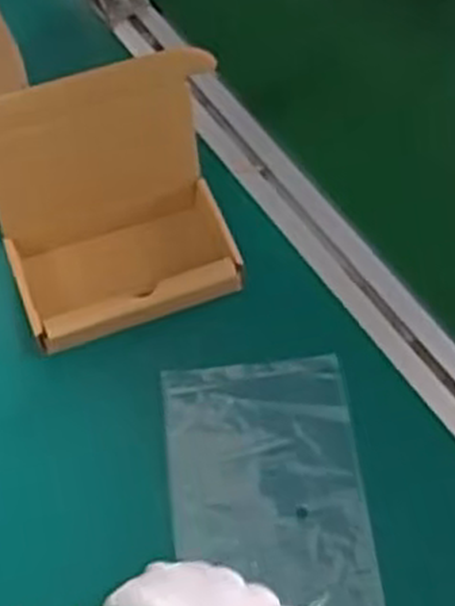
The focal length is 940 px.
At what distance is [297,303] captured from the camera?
2.016 ft

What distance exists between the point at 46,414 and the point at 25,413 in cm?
1.3

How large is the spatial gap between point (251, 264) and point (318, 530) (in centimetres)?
18.8

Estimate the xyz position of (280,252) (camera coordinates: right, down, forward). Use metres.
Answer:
(0.037, -0.035, 0.635)

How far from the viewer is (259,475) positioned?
544mm

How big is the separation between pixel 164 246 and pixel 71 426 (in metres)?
0.130

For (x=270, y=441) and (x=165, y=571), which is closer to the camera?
(x=165, y=571)

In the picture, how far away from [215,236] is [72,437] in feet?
0.519

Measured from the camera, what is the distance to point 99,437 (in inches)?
22.19

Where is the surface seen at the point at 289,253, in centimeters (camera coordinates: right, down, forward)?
(4.2, -3.4, 63.5)

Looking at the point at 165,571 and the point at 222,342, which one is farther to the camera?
the point at 222,342

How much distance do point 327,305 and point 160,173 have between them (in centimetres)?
13.8

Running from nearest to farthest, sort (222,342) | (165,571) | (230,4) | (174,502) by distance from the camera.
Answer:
(165,571) < (174,502) < (222,342) < (230,4)

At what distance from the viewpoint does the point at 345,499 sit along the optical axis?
0.534 m

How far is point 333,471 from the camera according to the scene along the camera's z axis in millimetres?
542

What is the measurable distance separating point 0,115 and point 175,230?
14.2cm

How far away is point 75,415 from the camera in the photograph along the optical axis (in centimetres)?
57.1

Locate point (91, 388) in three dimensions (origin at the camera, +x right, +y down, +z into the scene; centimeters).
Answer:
(-8.3, 5.2, 58.0)

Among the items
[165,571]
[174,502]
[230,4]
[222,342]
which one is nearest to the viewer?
[165,571]

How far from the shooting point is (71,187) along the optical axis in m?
0.594

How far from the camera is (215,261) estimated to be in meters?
0.591

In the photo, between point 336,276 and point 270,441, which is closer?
point 270,441

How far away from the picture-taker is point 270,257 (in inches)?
24.91
